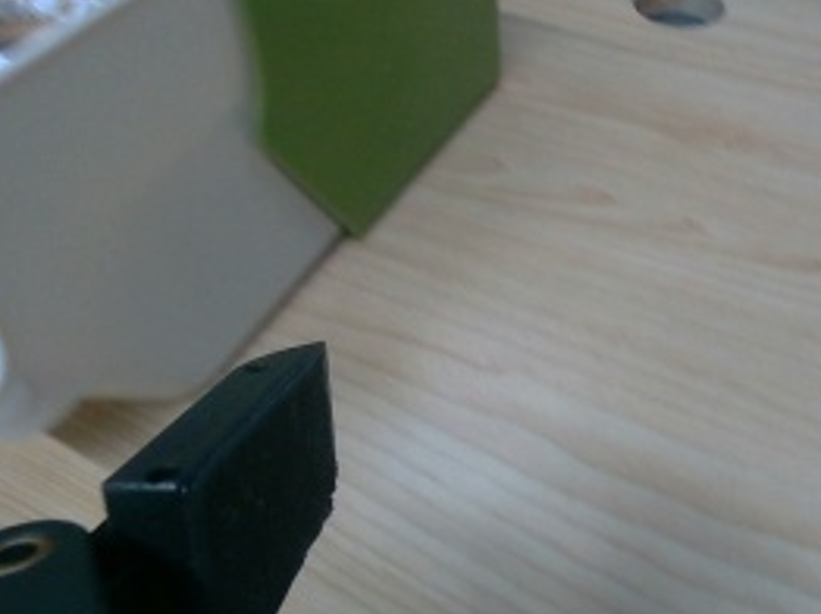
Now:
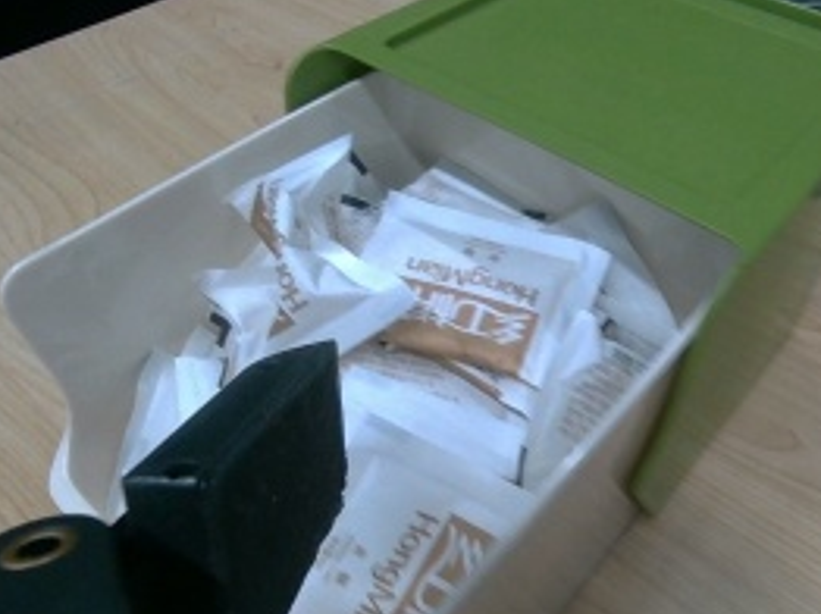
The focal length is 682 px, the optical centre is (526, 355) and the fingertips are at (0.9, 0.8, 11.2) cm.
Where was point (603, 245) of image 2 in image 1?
out of view
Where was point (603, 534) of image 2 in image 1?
[297, 244]
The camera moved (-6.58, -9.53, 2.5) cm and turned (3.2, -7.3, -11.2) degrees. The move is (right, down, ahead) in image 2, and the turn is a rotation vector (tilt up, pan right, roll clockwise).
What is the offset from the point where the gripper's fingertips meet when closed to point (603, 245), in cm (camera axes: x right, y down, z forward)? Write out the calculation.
In image 1: out of view, so can't triangulate
Estimated depth ≈ 19.5 cm
Right of the camera = (x - centre x) * depth / focal length = (603 - 526) * 19.5 / 682 = 2.2 cm
Down from the camera = (y - centre y) * depth / focal length = (245 - 355) * 19.5 / 682 = -3.1 cm
From the fingertips = (right, down, depth) - fingertips = (2.2, -3.1, 19.5) - (0.9, 0.8, 11.2) = (1.3, -3.9, 8.3) cm
Between the fingers? no
